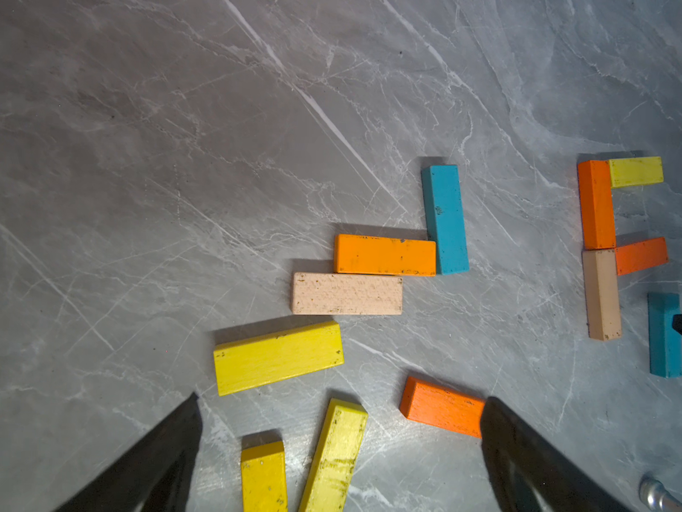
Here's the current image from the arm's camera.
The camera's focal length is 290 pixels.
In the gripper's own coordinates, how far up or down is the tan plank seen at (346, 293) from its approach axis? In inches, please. down 1.5 inches
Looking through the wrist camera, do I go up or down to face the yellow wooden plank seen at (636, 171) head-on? up
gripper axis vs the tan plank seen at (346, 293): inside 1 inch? no
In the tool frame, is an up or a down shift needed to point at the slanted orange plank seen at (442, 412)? down
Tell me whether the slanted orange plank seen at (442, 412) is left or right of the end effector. right
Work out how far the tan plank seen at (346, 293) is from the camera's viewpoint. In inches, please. approximately 8.6 inches
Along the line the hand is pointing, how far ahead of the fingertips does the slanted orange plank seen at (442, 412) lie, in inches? approximately 3.7 inches
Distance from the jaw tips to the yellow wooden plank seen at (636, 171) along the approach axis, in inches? approximately 10.7 inches
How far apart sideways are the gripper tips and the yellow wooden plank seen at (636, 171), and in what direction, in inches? right 13.4 inches
